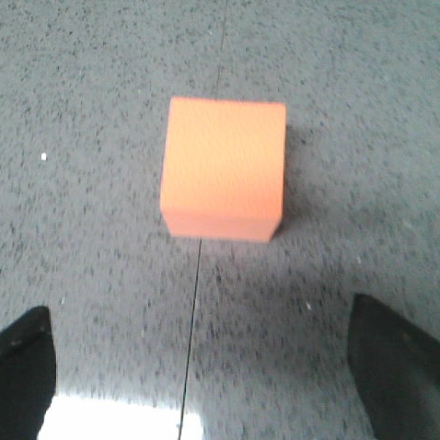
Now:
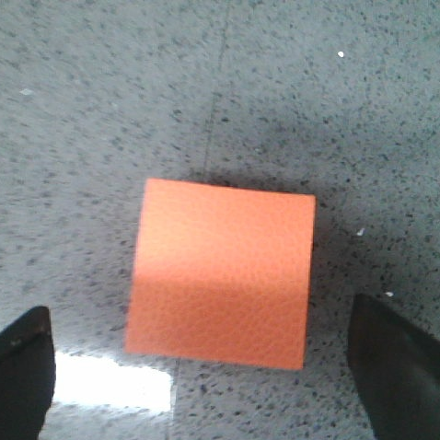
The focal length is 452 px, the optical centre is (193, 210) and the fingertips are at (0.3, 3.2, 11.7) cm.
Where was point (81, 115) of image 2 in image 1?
[121, 86]
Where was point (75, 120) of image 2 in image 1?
[117, 89]
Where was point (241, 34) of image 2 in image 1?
[236, 25]
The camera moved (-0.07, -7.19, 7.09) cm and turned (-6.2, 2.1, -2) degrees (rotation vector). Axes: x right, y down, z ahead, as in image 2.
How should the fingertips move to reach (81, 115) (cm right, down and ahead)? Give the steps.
In image 1: (121, 86)
Lens distortion: small
Corrected for the turn = (121, 86) rotated by (6.2, -2.1, 2) degrees = (106, 28)
Parallax in y = 28 - 115 = -87 px
Pixels from centre = 28 - 210 = -182 px
Depth = (focal length × move down - pixels from centre × move ahead) / parallax = (452 × (-7.19) - (-182) × 7.09) / (-87) = (-3249.88 - (-1290.38)) / (-87) = -1959.5 / (-87) = 22.5 cm
Right of the camera = (x - centre x) × depth / focal length = (81 - 193) × 22.5 / 452 = -5.6 cm
Down from the camera = (y - centre y) × depth / focal length = (115 - 210) × 22.5 / 452 = -4.7 cm
Offset = (right, down, depth) - fingertips = (-5.6, -4.7, 22.5) - (0.3, 3.2, 11.7) = (-5.9, -7.9, 10.8) cm
Would closing now pinch that exact spot? no
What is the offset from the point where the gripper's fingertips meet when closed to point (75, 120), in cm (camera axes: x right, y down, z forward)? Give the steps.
In image 1: (117, 89)
Lens distortion: small
Corrected for the turn = (117, 89) rotated by (6.2, -2.1, 2) degrees = (102, 31)
Parallax in y = 31 - 120 = -89 px
Pixels from centre = 31 - 210 = -179 px
Depth = (focal length × move down - pixels from centre × move ahead) / parallax = (452 × (-7.19) - (-179) × 7.09) / (-89) = (-3249.88 - (-1269.11)) / (-89) = -1980.77 / (-89) = 22.3 cm
Right of the camera = (x - centre x) × depth / focal length = (75 - 193) × 22.3 / 452 = -5.8 cm
Down from the camera = (y - centre y) × depth / focal length = (120 - 210) × 22.3 / 452 = -4.4 cm
Offset = (right, down, depth) - fingertips = (-5.8, -4.4, 22.3) - (0.3, 3.2, 11.7) = (-6.1, -7.6, 10.6) cm
Would closing now pinch that exact spot? no
